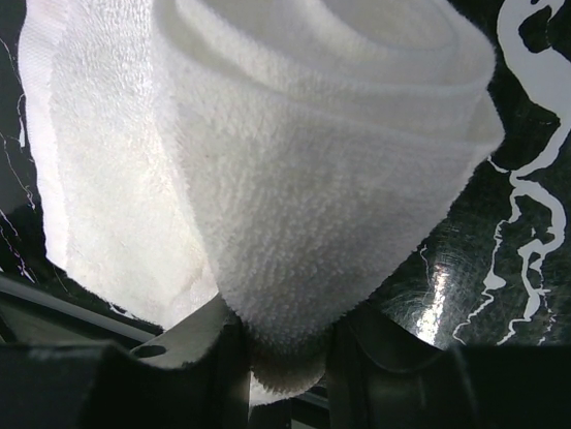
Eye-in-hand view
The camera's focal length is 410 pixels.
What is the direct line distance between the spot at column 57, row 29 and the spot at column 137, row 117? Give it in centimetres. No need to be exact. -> 4 centimetres
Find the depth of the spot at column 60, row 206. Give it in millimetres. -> 208 millimetres
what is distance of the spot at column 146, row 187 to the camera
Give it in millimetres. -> 172 millimetres
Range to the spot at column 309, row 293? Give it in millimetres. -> 94 millimetres
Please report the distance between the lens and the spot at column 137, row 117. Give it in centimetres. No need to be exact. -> 15 centimetres
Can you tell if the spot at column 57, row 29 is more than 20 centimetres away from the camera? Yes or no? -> No
